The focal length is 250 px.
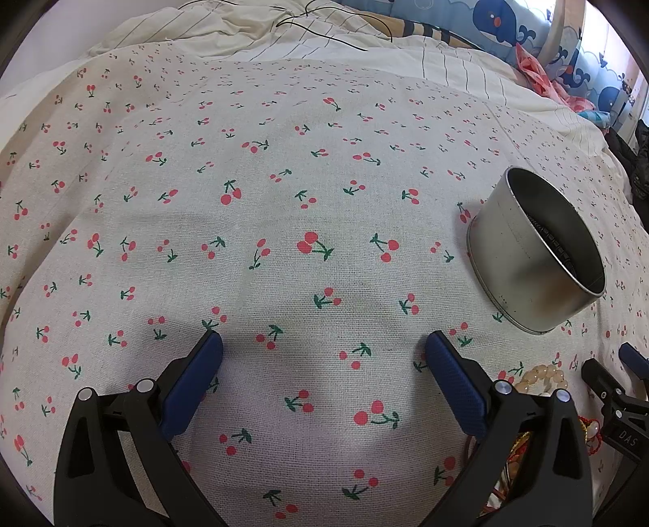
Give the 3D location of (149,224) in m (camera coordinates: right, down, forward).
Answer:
(-0.106, -0.024, 0.127)

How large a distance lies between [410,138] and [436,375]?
190 mm

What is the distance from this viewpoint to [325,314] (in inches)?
4.29

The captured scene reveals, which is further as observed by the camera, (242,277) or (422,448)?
(242,277)

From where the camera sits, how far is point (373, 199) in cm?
14.0

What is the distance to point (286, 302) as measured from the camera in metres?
0.11

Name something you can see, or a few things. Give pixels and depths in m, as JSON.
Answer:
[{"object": "round metal tin", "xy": [531, 259], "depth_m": 0.087}]

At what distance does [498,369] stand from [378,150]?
0.530 feet

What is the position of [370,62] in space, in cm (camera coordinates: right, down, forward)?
(9.3, -38.7, 36.1)

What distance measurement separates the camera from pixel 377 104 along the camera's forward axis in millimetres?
226

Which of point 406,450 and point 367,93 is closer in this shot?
point 406,450

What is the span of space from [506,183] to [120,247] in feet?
0.74

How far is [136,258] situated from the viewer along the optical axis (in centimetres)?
11.9

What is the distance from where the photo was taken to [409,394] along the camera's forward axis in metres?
0.09

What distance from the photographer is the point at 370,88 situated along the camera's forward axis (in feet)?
0.82

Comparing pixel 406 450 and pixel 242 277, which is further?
pixel 242 277

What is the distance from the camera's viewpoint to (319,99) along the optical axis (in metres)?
0.20

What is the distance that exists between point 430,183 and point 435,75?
0.45m
